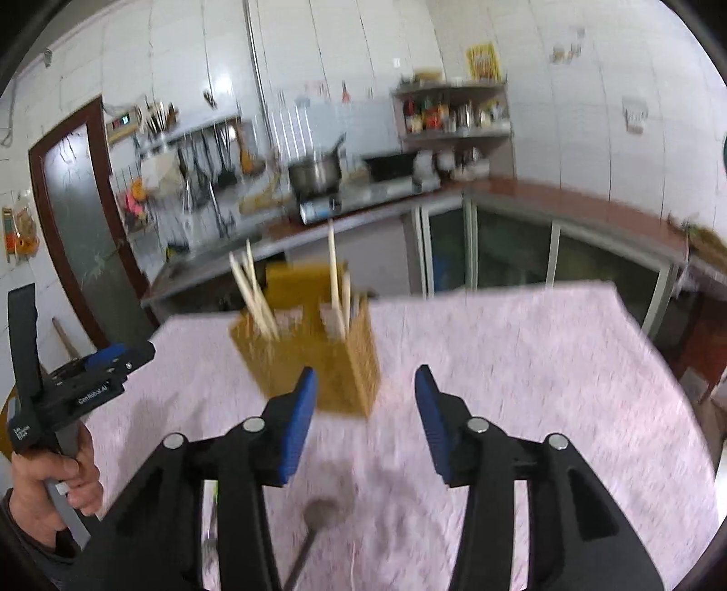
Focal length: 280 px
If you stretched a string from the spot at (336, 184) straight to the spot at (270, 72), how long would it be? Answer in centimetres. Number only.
84.0

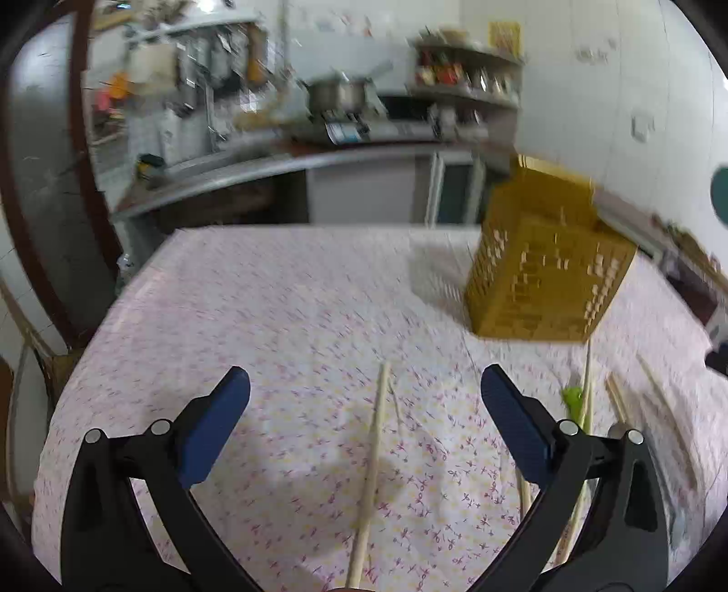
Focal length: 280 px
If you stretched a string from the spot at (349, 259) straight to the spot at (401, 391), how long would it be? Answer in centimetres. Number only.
18.5

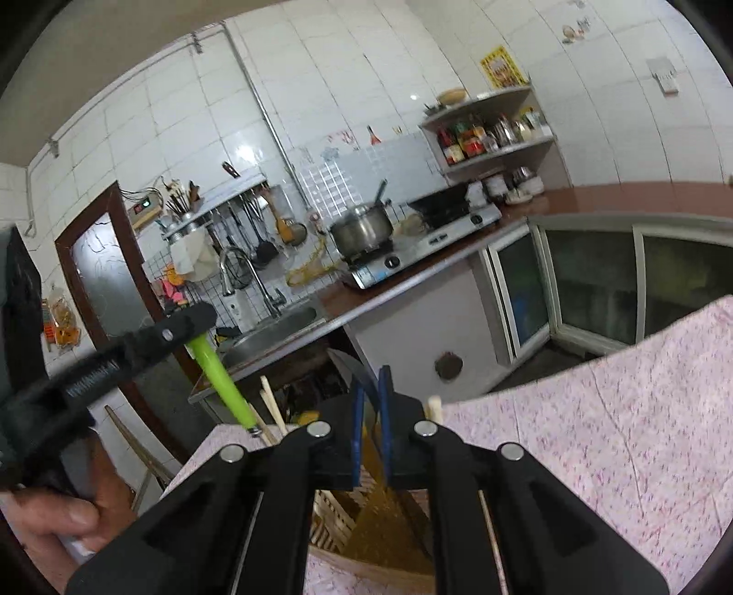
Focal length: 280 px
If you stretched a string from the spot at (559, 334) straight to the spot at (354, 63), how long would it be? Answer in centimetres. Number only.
190.8

